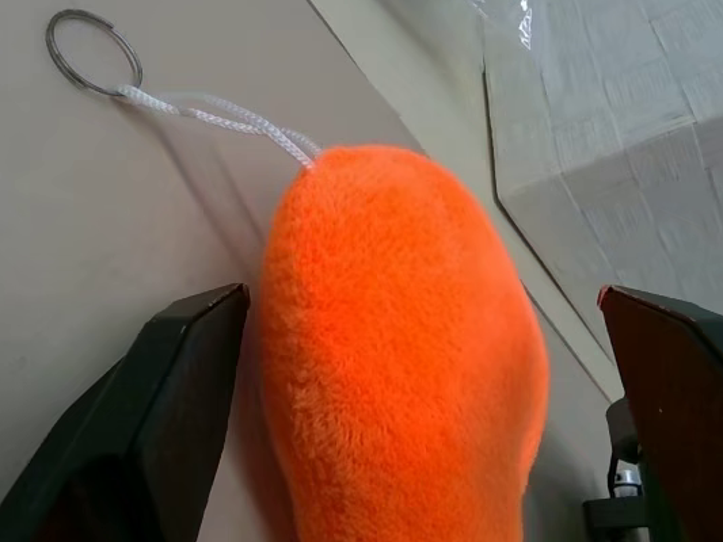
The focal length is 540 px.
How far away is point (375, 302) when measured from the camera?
0.306ft

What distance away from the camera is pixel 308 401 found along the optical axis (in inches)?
3.40

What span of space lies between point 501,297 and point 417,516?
1.92 inches

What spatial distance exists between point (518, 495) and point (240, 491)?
0.055 meters

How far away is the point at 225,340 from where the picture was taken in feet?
0.293

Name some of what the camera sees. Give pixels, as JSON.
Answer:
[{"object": "small metal ring", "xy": [94, 49]}]

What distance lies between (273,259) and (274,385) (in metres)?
0.021

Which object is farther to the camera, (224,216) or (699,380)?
(224,216)

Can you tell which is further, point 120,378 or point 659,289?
point 659,289

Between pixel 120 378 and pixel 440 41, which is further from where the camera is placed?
pixel 440 41

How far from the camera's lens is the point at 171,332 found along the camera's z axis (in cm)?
7.5

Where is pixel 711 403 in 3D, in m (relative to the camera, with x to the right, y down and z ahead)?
(0.046, 0.017, 0.068)

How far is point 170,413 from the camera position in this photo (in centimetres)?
6.7

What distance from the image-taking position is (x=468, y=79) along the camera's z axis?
11.85 inches

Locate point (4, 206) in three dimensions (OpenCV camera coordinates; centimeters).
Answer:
(-5.5, -1.0, 8.4)

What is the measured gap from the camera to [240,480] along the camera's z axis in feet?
0.320

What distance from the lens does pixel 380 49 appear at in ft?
0.692
